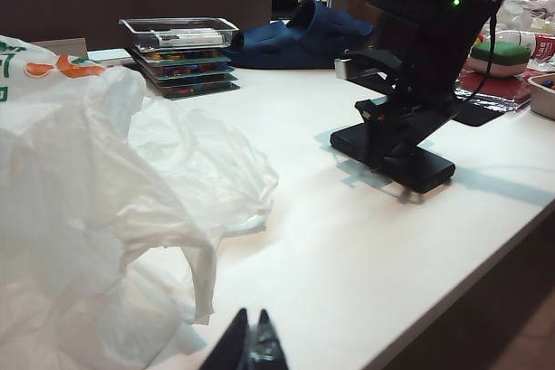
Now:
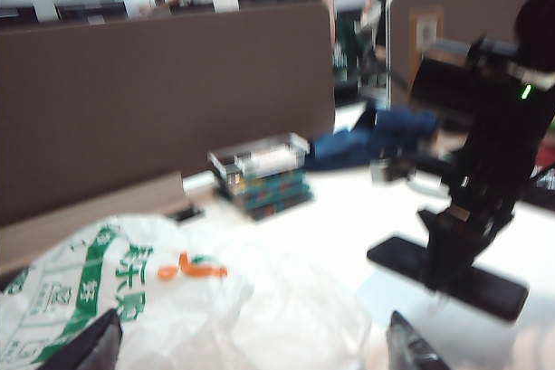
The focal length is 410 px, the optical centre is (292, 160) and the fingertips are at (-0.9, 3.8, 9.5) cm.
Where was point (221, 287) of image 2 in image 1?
[102, 75]
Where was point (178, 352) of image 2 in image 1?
[36, 129]
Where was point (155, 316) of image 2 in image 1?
[16, 105]
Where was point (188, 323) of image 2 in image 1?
[56, 107]
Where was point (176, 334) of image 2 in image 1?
[38, 116]
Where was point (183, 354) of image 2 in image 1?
[42, 131]
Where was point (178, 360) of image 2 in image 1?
[36, 138]
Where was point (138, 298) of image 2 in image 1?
out of view
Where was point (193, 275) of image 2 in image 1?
[71, 75]
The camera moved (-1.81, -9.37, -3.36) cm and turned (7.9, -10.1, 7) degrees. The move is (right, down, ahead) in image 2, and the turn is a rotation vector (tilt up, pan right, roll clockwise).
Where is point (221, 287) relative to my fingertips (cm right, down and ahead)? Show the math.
In image 1: (102, 75)
Lens distortion: small
Without the rotation = (102, 75) rotated by (-7.9, 10.1, -7) degrees = (181, 154)
Parallax in y = 154 - 287 = -133 px
Pixels from centre = 154 - 160 = -6 px
Depth = (focal length * move down - pixels from centre * move ahead) / parallax = (410 * (-9.37) - (-6) * (-3.36)) / (-133) = (-3841.7 - 20.16) / (-133) = -3861.86 / (-133) = 29.0 cm
Right of the camera = (x - centre x) * depth / focal length = (221 - 292) * 29.0 / 410 = -5.0 cm
Down from the camera = (y - centre y) * depth / focal length = (287 - 160) * 29.0 / 410 = 9.0 cm
From the fingertips = (right, down, depth) - fingertips = (-5.0, 9.0, 29.0) - (-0.9, 3.8, 9.5) = (-4.1, 5.2, 19.5) cm
If I closed now, would that point be between the fingertips? no
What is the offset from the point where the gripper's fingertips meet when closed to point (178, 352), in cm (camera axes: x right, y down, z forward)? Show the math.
In image 1: (36, 129)
Lens distortion: small
Without the rotation = (36, 129) rotated by (-7.9, 10.1, -7) degrees = (128, 211)
Parallax in y = 211 - 352 = -141 px
Pixels from centre = 211 - 160 = 51 px
Depth = (focal length * move down - pixels from centre * move ahead) / parallax = (410 * (-9.37) - 51 * (-3.36)) / (-141) = (-3841.7 - (-171.36)) / (-141) = -3670.34 / (-141) = 26.0 cm
Right of the camera = (x - centre x) * depth / focal length = (178 - 292) * 26.0 / 410 = -7.2 cm
Down from the camera = (y - centre y) * depth / focal length = (352 - 160) * 26.0 / 410 = 12.2 cm
From the fingertips = (right, down, depth) - fingertips = (-7.2, 12.2, 26.0) - (-0.9, 3.8, 9.5) = (-6.3, 8.4, 16.5) cm
If I closed now, would that point be between the fingertips? no
